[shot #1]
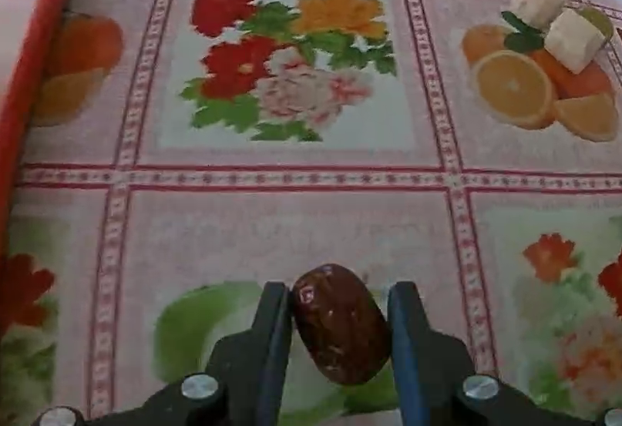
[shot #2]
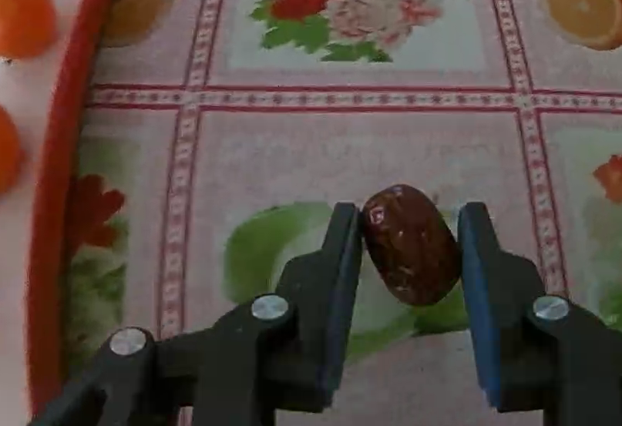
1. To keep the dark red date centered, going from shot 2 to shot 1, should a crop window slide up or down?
Down.
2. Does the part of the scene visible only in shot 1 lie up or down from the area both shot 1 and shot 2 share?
Up.
